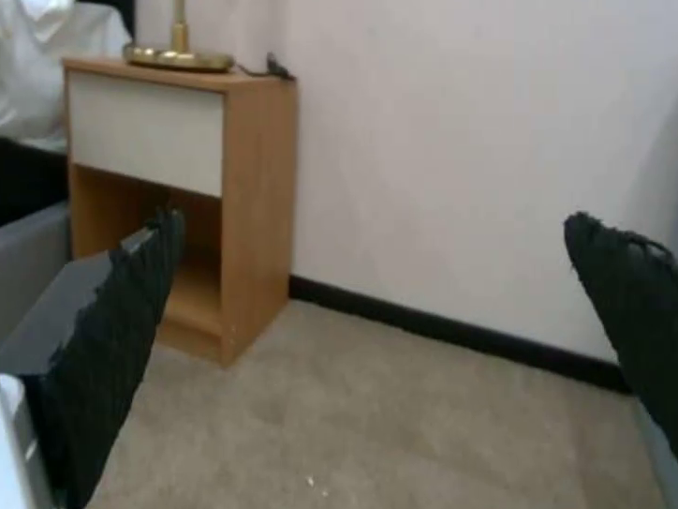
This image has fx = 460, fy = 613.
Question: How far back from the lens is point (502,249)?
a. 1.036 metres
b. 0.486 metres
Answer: a.

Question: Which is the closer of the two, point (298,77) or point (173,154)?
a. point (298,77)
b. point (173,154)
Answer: b.

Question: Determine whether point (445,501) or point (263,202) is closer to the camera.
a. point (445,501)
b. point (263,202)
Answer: a.

